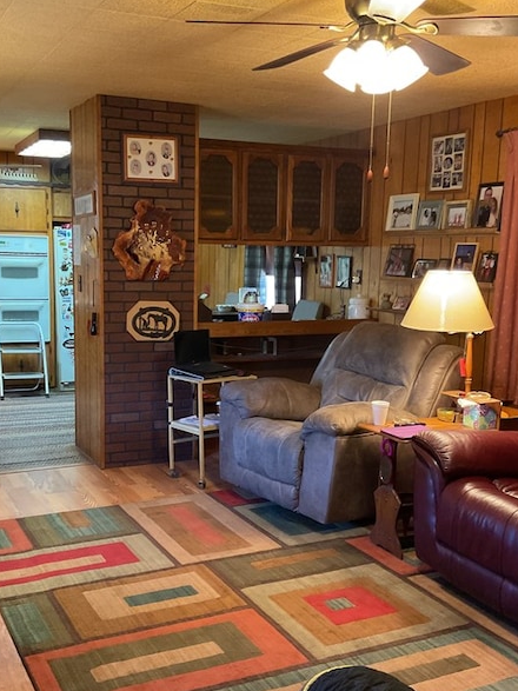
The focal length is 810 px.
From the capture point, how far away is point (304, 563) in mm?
3727

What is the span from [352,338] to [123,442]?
1670 mm

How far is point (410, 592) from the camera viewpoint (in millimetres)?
3408

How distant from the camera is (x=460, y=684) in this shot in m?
2.68

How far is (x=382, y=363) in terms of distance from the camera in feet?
15.3

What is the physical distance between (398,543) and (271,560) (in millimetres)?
617

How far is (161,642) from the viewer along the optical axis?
9.68 feet

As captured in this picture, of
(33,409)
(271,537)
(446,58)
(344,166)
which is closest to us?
(446,58)

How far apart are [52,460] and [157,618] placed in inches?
102

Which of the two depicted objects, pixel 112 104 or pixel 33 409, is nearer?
pixel 112 104

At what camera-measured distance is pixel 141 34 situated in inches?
140

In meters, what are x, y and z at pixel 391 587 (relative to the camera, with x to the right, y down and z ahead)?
(0.57, 1.04, 3.45)

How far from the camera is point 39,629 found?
3.04 metres

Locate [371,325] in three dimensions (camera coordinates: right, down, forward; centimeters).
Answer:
(69, -12, 500)

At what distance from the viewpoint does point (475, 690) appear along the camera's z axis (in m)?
2.64

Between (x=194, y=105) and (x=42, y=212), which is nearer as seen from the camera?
(x=194, y=105)

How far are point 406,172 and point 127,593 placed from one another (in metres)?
3.61

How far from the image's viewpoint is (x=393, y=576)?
3.58 meters

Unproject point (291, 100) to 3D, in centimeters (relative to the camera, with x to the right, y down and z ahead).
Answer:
(20, -150, 509)

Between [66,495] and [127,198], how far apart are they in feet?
6.22

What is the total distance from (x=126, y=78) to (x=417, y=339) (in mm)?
2142

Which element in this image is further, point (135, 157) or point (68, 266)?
point (68, 266)

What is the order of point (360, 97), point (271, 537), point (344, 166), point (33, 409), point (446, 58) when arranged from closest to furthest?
point (446, 58), point (271, 537), point (360, 97), point (344, 166), point (33, 409)
